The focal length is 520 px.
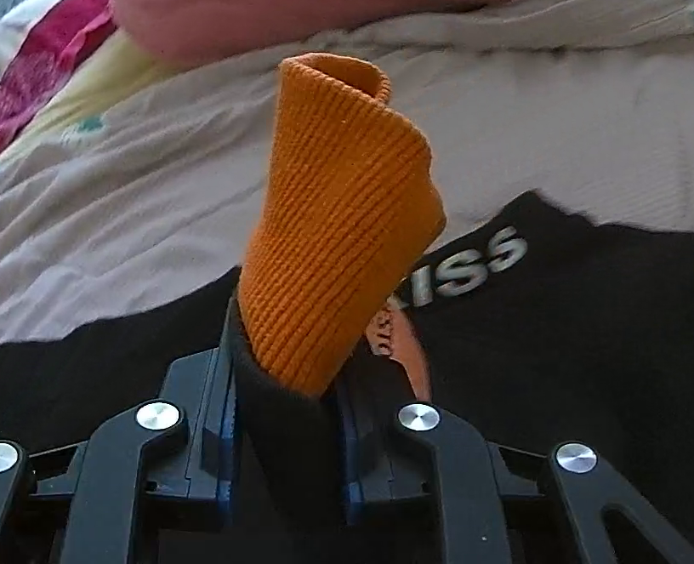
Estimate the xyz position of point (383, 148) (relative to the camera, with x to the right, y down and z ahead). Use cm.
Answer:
(0.6, -2.1, 8.2)

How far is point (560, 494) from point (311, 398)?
0.04 meters

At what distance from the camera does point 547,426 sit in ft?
0.59

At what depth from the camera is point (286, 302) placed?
88mm

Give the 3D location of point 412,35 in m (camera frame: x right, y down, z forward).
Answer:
(0.055, -0.188, 0.370)

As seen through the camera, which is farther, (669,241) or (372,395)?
(669,241)

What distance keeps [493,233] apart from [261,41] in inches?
12.49

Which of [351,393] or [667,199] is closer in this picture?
[351,393]

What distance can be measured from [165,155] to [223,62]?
0.13 meters

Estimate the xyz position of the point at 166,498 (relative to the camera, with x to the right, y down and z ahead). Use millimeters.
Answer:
(-25, 32, 68)

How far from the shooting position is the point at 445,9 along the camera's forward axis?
0.36m

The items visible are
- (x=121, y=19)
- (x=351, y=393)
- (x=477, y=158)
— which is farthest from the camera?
(x=121, y=19)

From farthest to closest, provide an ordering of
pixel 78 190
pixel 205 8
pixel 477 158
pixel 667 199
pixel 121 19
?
pixel 121 19 → pixel 205 8 → pixel 78 190 → pixel 477 158 → pixel 667 199

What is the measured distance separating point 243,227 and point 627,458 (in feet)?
0.83

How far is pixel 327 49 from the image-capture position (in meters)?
0.42

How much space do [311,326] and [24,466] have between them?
0.05m

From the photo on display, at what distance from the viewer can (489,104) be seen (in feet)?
1.04

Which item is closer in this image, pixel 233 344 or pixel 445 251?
pixel 233 344

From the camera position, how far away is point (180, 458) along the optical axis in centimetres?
7.5

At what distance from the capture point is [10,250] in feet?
1.26

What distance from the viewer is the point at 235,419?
0.09 metres

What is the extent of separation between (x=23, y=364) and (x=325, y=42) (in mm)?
352

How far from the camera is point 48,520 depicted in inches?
2.52
